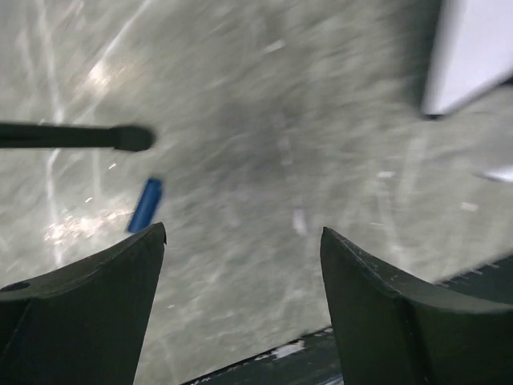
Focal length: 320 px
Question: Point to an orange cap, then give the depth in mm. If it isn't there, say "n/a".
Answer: n/a

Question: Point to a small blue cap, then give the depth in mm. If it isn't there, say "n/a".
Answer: <144, 204>, 226 mm

